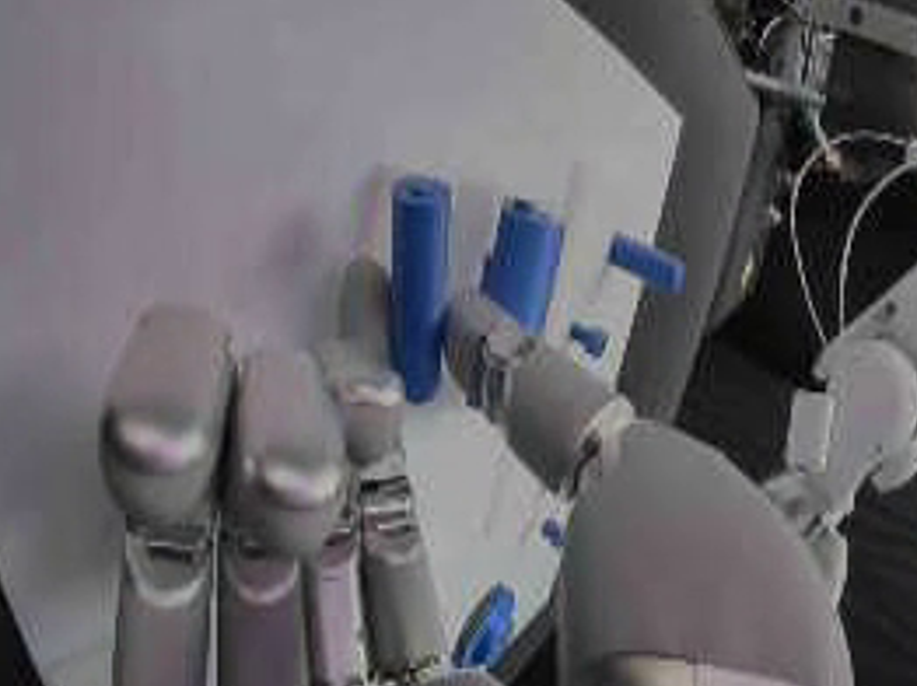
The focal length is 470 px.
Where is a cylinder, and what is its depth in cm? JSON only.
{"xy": [526, 257], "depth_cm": 15.5}
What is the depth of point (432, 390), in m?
0.150
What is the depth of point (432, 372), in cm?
14.5
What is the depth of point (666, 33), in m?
0.225
